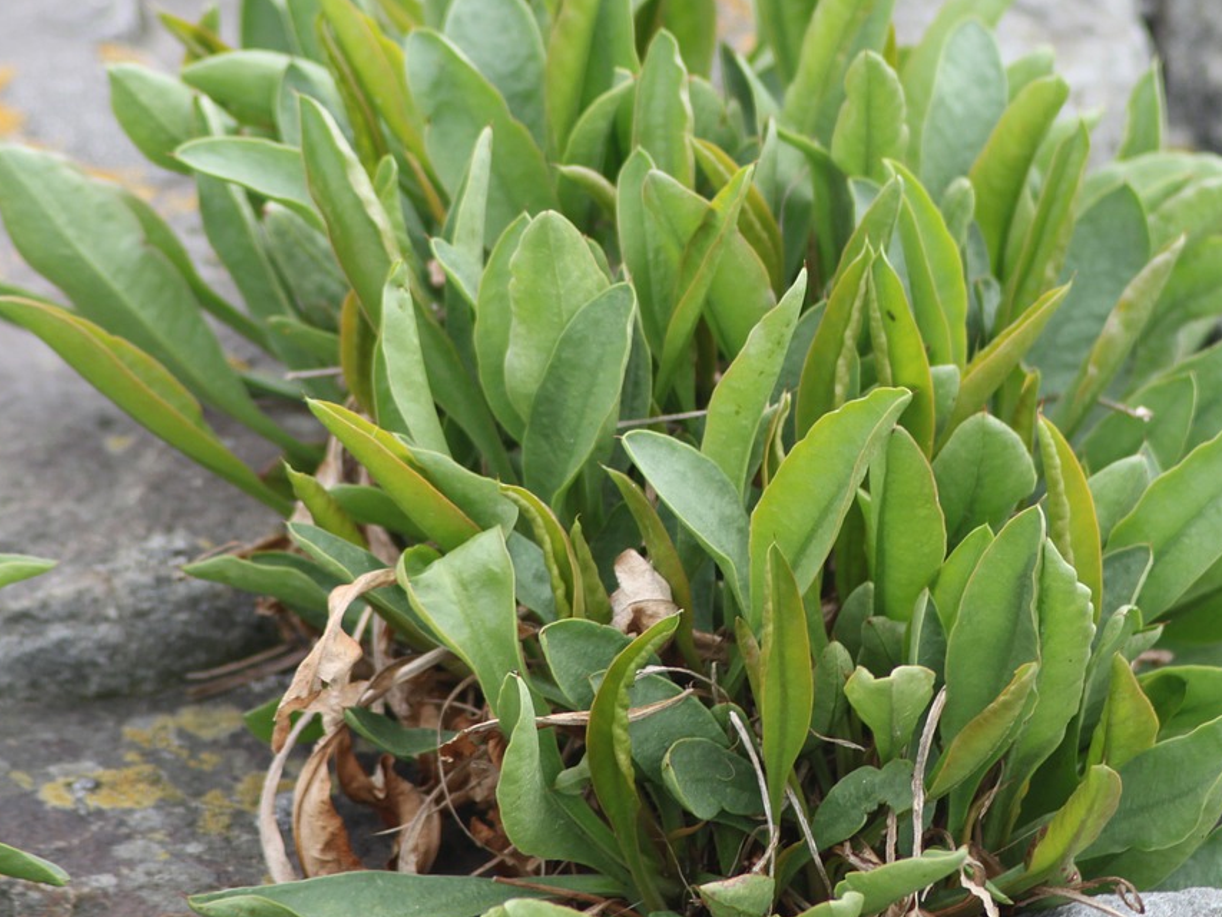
What depth does the camera see the green leaf near x=618, y=755 at? Tell me briefly.
=> Depth: 74.7 cm.
Pick the farther one: the point at x=199, y=665 or the brown dried leaf near x=328, y=664. Tell me briefly.
=> Farther: the point at x=199, y=665
what is distance between the green leaf near x=618, y=755 and the brown dried leaf near x=328, y=664
Tell me briefly.
=> Somewhere around 10.0 cm.
